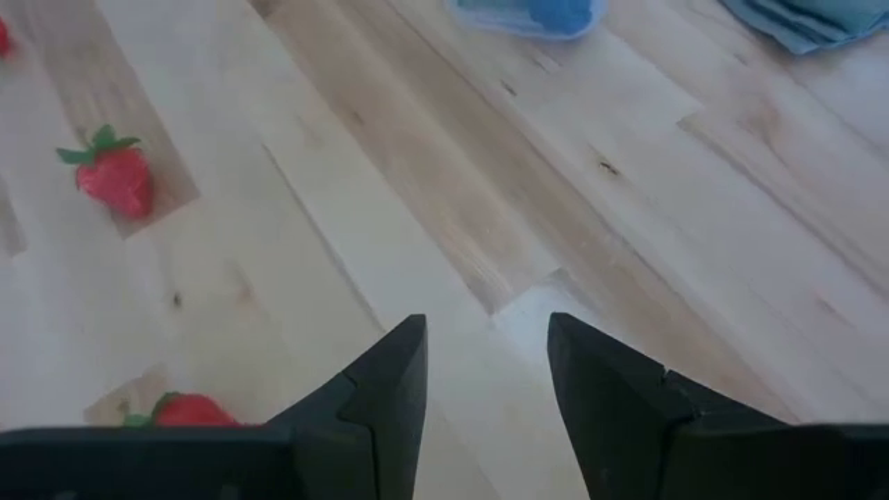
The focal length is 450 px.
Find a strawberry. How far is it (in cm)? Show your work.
Position in the image: (113, 175)
Edge pixels: (93, 136), (133, 216)
Apparent size = √((133 - 93)² + (216 - 136)²) = 89 px
Actual size ≈ 4.3 cm
Depth = focal length · actual size / apparent size = 450 · 4.3 / 89 = 21.7 cm
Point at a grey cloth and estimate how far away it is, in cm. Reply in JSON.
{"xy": [813, 25], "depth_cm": 26.6}
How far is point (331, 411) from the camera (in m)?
0.061
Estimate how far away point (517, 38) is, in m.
0.286
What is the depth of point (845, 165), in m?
0.240
